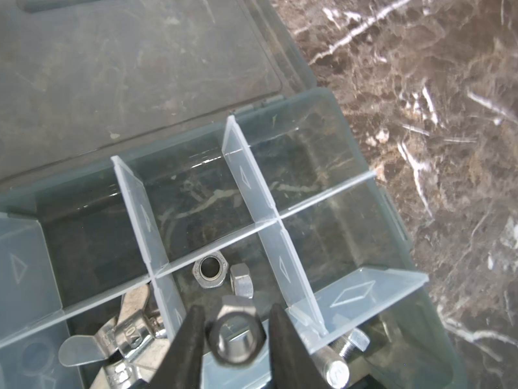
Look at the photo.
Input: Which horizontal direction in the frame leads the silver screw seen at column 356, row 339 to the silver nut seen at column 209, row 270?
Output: left
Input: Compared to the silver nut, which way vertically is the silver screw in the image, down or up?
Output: down
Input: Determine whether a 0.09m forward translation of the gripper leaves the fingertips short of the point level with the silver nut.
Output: no
